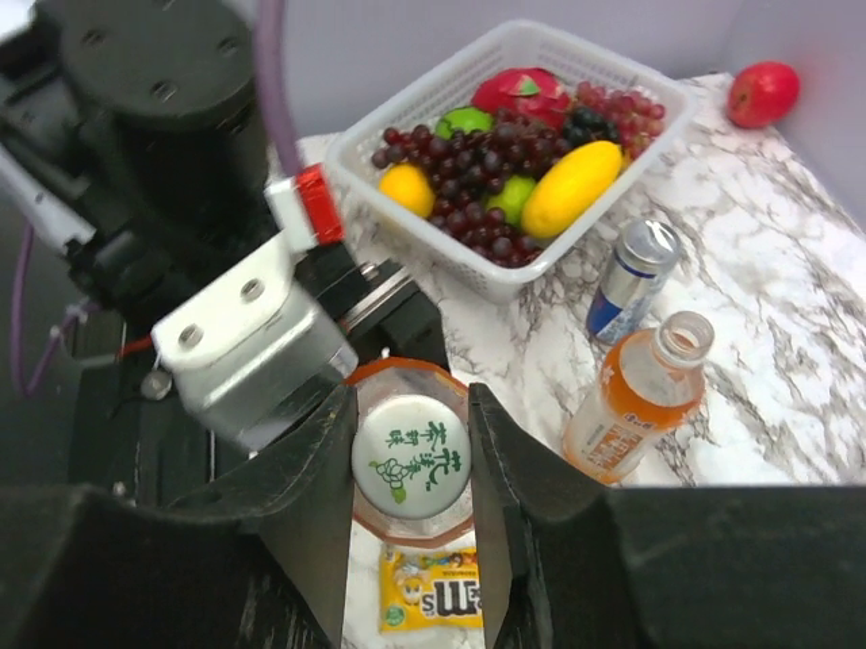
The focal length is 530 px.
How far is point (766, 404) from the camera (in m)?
0.501
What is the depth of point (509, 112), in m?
0.592
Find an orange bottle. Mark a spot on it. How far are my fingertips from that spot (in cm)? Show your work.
Where the fingertips would meet: pixel (414, 397), depth ≈ 14.9 cm
Orange bottle: pixel (647, 391), depth ≈ 31.5 cm
Forward = object depth - fingertip depth = 31.5 - 14.9 = 16.6 cm
Right of the fingertips ≈ 13.1 cm
Down from the fingertips ≈ 1.8 cm
Straight-line distance = sqrt(forward^2 + right^2 + down^2) = sqrt(16.6^2 + 13.1^2 + 1.8^2) = 21.2 cm
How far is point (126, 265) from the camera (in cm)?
43.9
